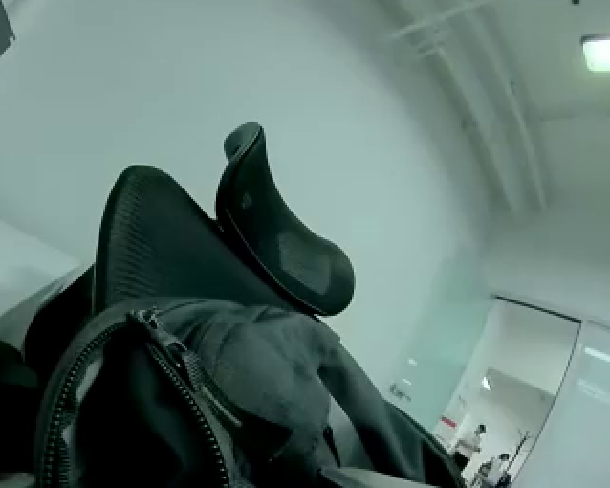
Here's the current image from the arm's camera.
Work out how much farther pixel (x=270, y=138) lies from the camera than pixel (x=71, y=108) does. Approximately 0.66 m
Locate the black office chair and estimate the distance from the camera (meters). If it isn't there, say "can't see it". (x=282, y=234), 0.43 m
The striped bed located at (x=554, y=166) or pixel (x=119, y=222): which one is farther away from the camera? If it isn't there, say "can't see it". can't see it
